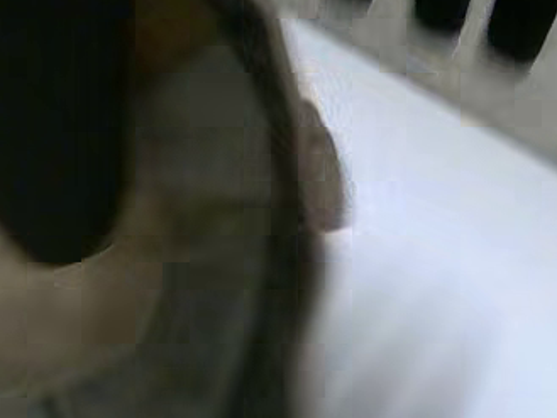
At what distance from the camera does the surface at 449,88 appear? Approximately 618 mm.
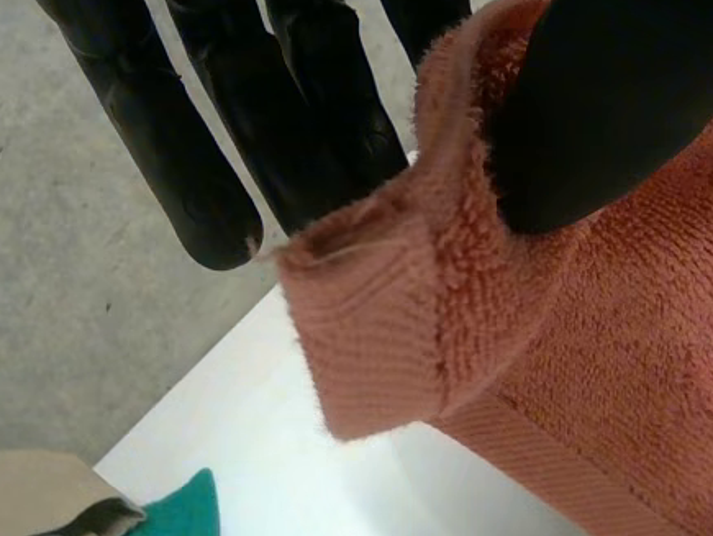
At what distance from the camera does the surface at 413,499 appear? Approximately 280 mm.
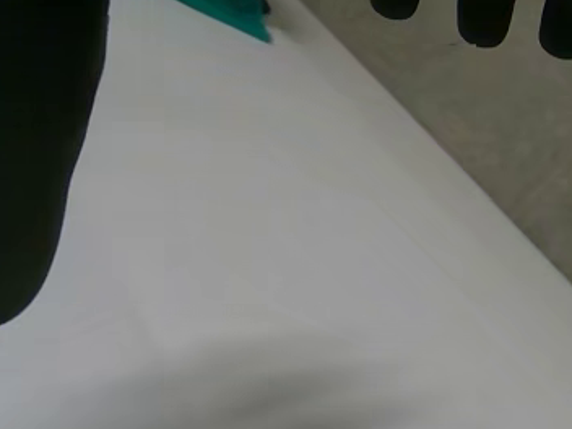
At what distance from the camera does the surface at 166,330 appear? Approximately 259 mm.
